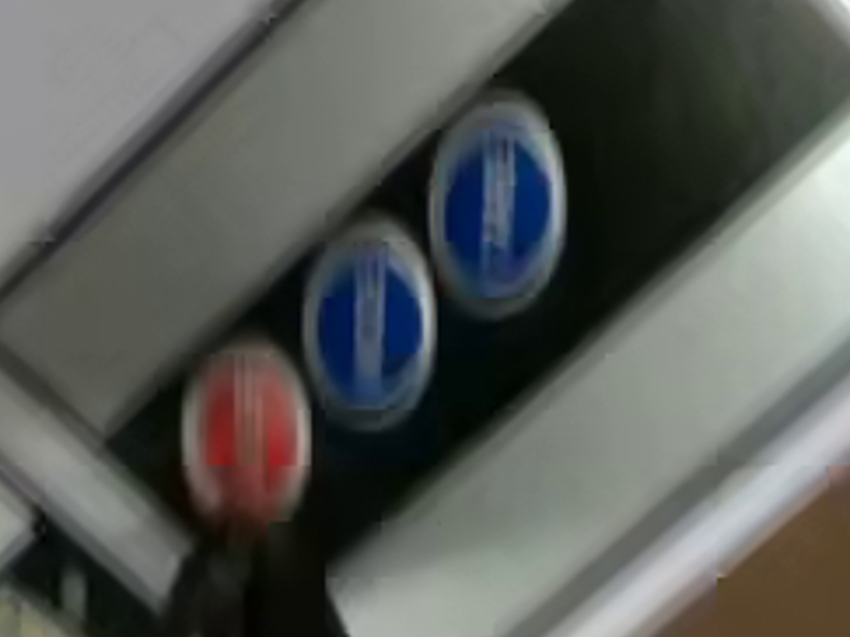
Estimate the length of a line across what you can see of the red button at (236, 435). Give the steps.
Actual span ≈ 1.1 cm
Edge pixels: (183, 435), (309, 435)
Span in the image = 309 − 183 = 126 px
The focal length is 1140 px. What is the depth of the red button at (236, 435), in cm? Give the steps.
Distance from the camera = focal length × actual span ÷ span in the image = 1140 × 1.1 ÷ 126 = 10.0 cm
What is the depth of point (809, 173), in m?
0.09
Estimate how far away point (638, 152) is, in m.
0.09
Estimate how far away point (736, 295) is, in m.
0.10
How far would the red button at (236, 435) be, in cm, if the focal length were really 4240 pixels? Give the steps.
Distance from the camera = focal length × actual span ÷ span in the image = 4240 × 1.1 ÷ 126 = 37.0 cm
